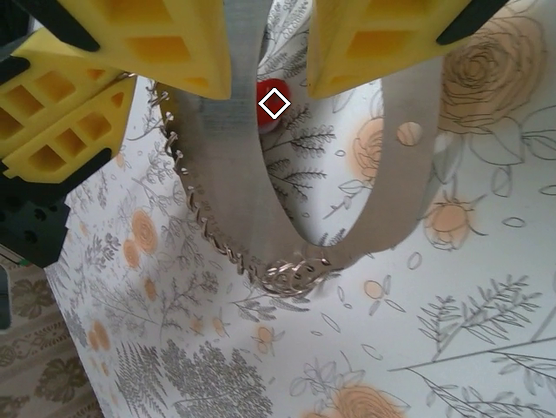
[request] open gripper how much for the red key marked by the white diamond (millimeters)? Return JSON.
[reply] {"result_mm": 15}
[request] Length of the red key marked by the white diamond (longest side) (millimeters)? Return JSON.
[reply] {"result_mm": 24}
